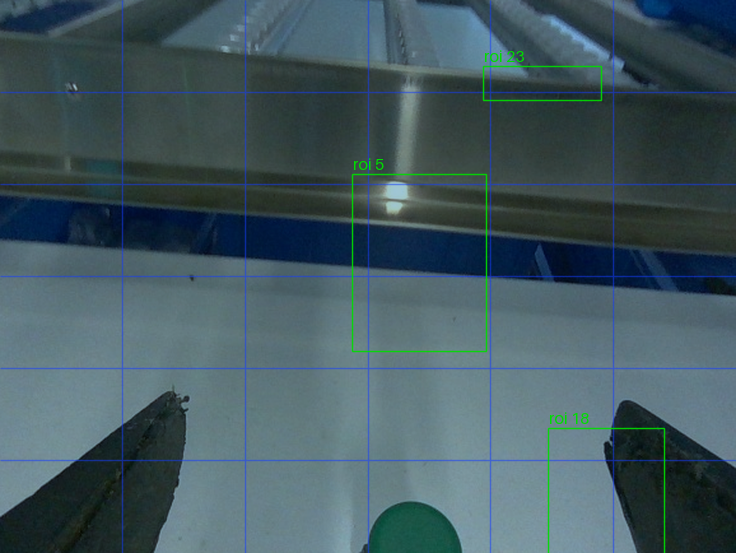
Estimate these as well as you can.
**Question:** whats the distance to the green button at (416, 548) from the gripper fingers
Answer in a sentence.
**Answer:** The straight-line distance between the gripper tips and the green button at (416, 548) is 12.5 cm.

